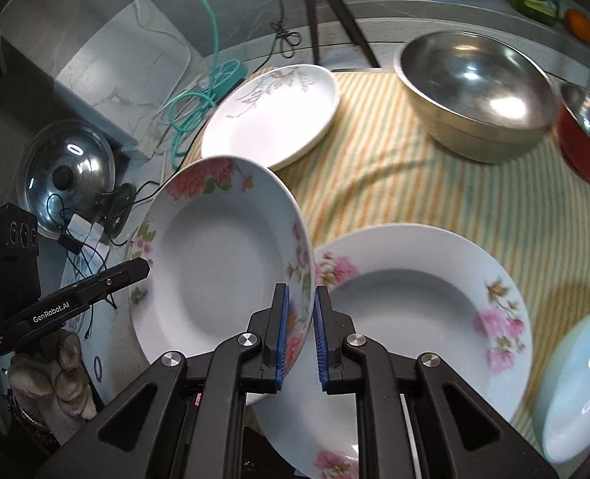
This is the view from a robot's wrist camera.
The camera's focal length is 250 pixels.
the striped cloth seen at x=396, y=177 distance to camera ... 19.2 cm.
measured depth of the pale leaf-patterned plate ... 28.8 cm.
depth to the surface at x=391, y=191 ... 19.2 cm.
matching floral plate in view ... Yes.
